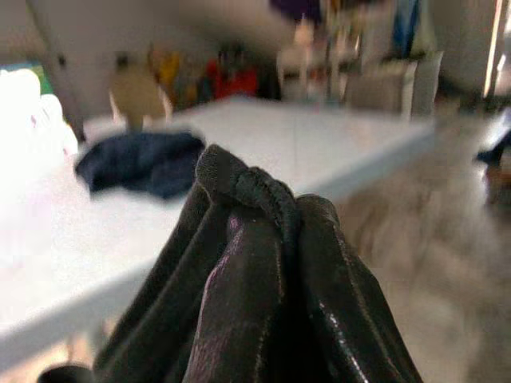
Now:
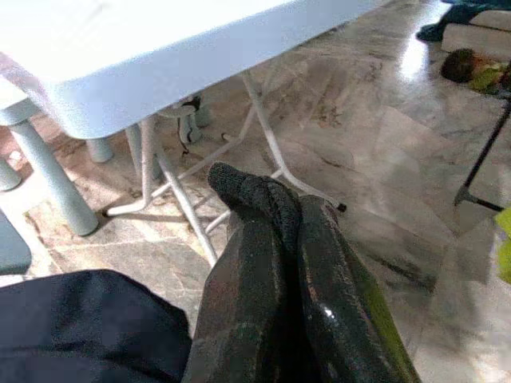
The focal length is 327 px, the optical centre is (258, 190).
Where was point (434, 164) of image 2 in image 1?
[485, 322]
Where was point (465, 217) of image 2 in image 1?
out of view
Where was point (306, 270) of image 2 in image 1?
on the gripper
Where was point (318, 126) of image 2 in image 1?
hidden
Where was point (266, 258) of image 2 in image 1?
on the gripper
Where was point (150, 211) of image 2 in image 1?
hidden
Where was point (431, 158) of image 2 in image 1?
[481, 313]
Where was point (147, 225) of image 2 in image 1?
hidden
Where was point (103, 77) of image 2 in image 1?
out of view
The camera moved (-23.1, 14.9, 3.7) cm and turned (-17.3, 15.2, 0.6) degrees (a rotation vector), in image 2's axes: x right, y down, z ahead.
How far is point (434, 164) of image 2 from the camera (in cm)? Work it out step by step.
Same point in image 1: (485, 322)
Lens distortion: small
Corrected for the turn = (485, 322) rotated by (17.3, -15.2, -0.6) degrees = (365, 206)
Disparity in x = 365 − 434 = -69 px
Pixels from centre = 365 − 258 = 107 px
Depth = (focal length × move right − pixels from centre × move ahead) ÷ disparity = (327 × (-23.1) − 107 × 3.7) ÷ (-69) = (-7553.7 − 395.9) ÷ (-69) = -7949.6 ÷ (-69) = 115.2 cm
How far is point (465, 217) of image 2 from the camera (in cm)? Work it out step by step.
Same point in image 1: out of view, so can't triangulate
Estimated depth ≈ 97.0 cm
